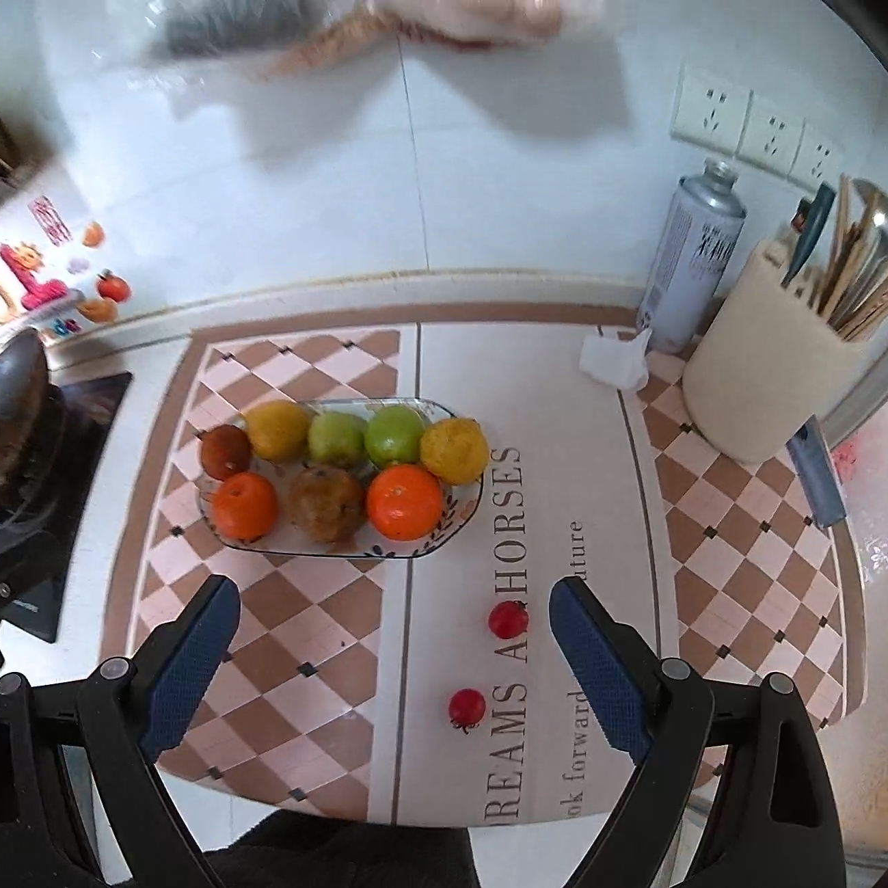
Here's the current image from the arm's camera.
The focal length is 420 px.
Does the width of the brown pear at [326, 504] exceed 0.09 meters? No.
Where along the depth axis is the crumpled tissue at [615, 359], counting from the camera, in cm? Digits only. 41.9
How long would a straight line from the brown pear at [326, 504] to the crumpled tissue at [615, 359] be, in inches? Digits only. 13.8
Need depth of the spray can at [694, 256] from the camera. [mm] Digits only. 306
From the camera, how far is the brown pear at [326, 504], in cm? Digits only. 32.8
